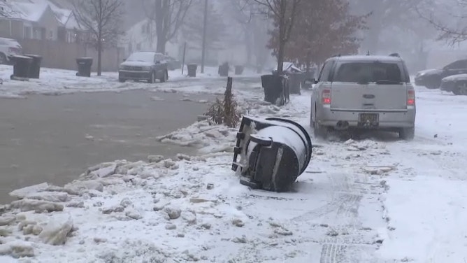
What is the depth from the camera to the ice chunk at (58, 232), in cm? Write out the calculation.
Opposite edges: (40, 231), (71, 231)
Actual size across the line of sight ≈ 25.6 cm
Size in the image = 71 - 40 = 31 px
Focal length ≈ 630 px
Distance from the camera = focal length · actual size / size in the image = 630 · 25.6 / 31 = 520.3 cm
